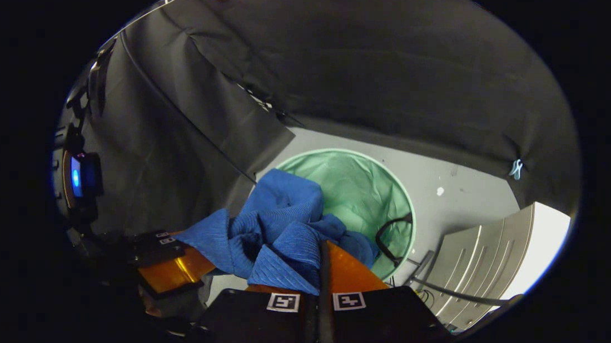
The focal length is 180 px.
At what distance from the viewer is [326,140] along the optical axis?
38.13 inches

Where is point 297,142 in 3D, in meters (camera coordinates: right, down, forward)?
(-0.045, -0.190, 1.009)

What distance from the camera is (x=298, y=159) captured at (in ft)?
1.48

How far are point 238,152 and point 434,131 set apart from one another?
1.00 meters

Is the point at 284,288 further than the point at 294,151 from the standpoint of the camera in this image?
No

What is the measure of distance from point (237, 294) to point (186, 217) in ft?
3.42

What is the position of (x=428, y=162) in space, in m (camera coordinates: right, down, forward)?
(0.663, -0.056, 0.798)

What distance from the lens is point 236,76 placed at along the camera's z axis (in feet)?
2.48

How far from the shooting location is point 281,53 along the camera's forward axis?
592 millimetres

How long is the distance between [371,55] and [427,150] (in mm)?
624

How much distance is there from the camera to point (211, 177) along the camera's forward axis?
0.88m

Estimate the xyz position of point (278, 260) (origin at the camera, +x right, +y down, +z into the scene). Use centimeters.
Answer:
(-1.8, 6.6, 10.2)

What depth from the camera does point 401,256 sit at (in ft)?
0.95

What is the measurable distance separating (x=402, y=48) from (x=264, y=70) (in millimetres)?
614

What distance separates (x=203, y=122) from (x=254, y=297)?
2.867ft

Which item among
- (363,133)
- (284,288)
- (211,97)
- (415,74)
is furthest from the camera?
(363,133)

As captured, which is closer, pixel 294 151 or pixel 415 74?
pixel 415 74

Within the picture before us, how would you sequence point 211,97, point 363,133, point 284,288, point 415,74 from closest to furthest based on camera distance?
point 284,288 < point 415,74 < point 211,97 < point 363,133

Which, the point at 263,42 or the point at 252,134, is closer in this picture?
the point at 263,42

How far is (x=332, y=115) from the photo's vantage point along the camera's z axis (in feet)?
2.87

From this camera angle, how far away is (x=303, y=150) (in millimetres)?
975

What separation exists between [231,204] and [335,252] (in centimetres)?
96.6

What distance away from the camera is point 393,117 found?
0.73 m
